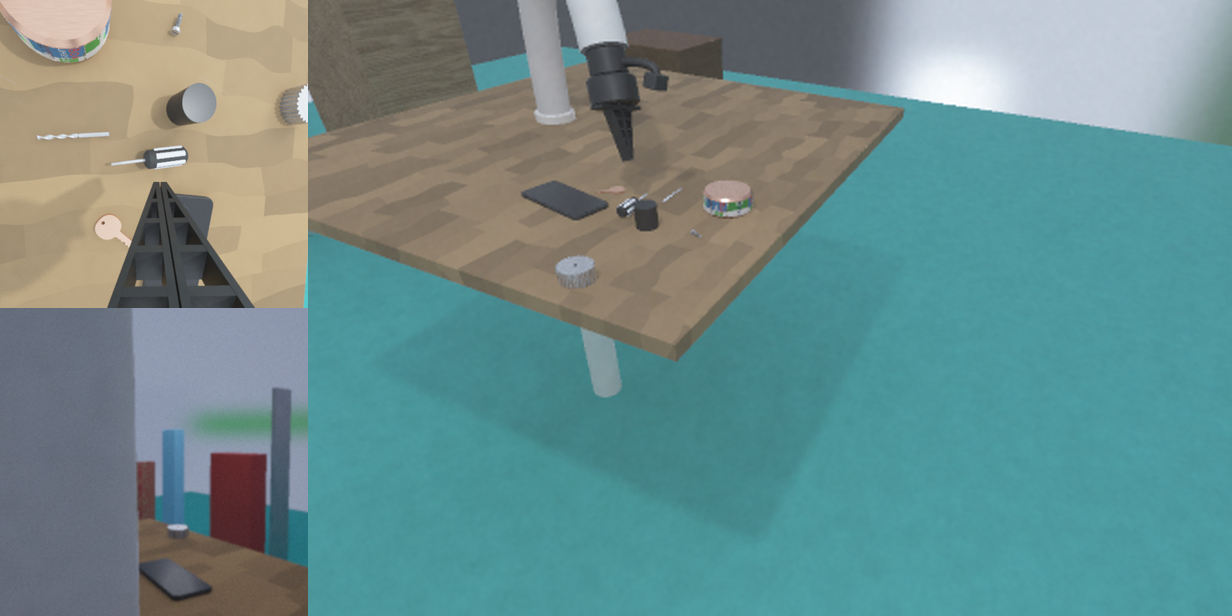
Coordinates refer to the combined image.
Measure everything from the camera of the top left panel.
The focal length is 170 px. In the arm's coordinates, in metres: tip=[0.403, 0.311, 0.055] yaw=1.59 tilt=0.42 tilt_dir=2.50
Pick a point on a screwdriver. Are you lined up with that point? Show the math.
Screwdriver: pixel (161, 158)
Where the gripper would land: (135, 171)
Offset right in the image ~ 0.023 m
Offset up in the image ~ 0.016 m
Image right, in the arm's axes = (cos(yaw), sin(yaw)) = (cos(1.59), sin(1.59)) = (-0.019, 1.000)
Image up, in the arm's axes = (-sin(yaw), cos(yaw)) = (-1.000, -0.019)
Move = offset right * image right + offset up * image up = 0.023 * (-0.019, 1.000) + 0.016 * (-1.000, -0.019) = (-0.016, 0.023) m
Goal = tip + move = (0.403, 0.311) + (-0.016, 0.023) = (0.387, 0.334) m
Length of the move = sqrt((-0.016)**2 + 0.023**2) = 0.028 m
Lined up (within 0.02 m)? 0.028 >= 0.02, so no
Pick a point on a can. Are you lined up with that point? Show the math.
Can: pixel (60, 26)
Where the gripper would land: (135, 171)
Offset right in the image ~ -0.063 m
Offset up in the image ~ 0.121 m
Image right, in the arm's axes = (cos(yaw), sin(yaw)) = (cos(1.59), sin(1.59)) = (-0.019, 1.000)
Image up, in the arm's axes = (-sin(yaw), cos(yaw)) = (-1.000, -0.019)
Move = offset right * image right + offset up * image up = -0.063 * (-0.019, 1.000) + 0.121 * (-1.000, -0.019) = (-0.120, -0.065) m
Goal = tip + move = (0.403, 0.311) + (-0.120, -0.065) = (0.283, 0.246) m
Length of the move = sqrt((-0.120)**2 + (-0.065)**2) = 0.136 m
Lined up (within 0.02 m)? 0.136 >= 0.02, so no
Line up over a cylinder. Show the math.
Cylinder: pixel (191, 105)
Where the gripper would land: (135, 171)
Offset right in the image ~ 0.046 m
Offset up in the image ~ 0.066 m
Image right, in the arm's axes = (cos(yaw), sin(yaw)) = (cos(1.59), sin(1.59)) = (-0.019, 1.000)
Image up, in the arm's axes = (-sin(yaw), cos(yaw)) = (-1.000, -0.019)
Move = offset right * image right + offset up * image up = 0.046 * (-0.019, 1.000) + 0.066 * (-1.000, -0.019) = (-0.067, 0.045) m
Goal = tip + move = (0.403, 0.311) + (-0.067, 0.045) = (0.336, 0.356) m
Length of the move = sqrt((-0.067)**2 + 0.045**2) = 0.081 m
Lined up to begin with (within 0.02 m)? 0.081 >= 0.02, so no
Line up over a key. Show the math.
Key: pixel (111, 228)
Where the gripper would land: (135, 171)
Offset right in the image ~ -0.029 m
Offset up in the image ~ -0.060 m
Image right, in the arm's axes = (cos(yaw), sin(yaw)) = (cos(1.59), sin(1.59)) = (-0.019, 1.000)
Image up, in the arm's axes = (-sin(yaw), cos(yaw)) = (-1.000, -0.019)
Move = offset right * image right + offset up * image up = -0.029 * (-0.019, 1.000) + (-0.060) * (-1.000, -0.019) = (0.061, -0.028) m
Goal = tip + move = (0.403, 0.311) + (0.061, -0.028) = (0.464, 0.283) m
Length of the move = sqrt(0.061**2 + (-0.028)**2) = 0.067 m
Lined up to begin with (within 0.02 m)? 0.067 >= 0.02, so no
